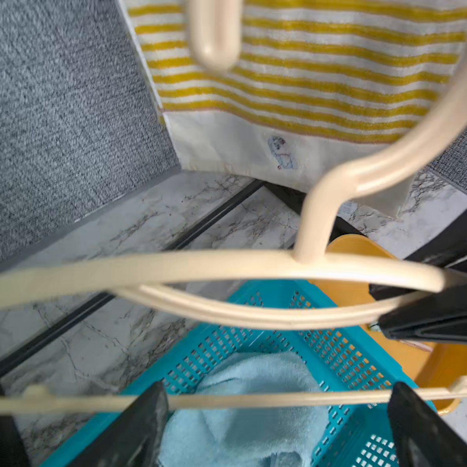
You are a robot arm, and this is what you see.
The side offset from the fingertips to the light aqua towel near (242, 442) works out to 1.3 inches to the left.
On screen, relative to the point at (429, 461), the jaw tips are higher.
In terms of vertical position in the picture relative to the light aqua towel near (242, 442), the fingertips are further up.
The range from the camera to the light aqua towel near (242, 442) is 11.3 inches.
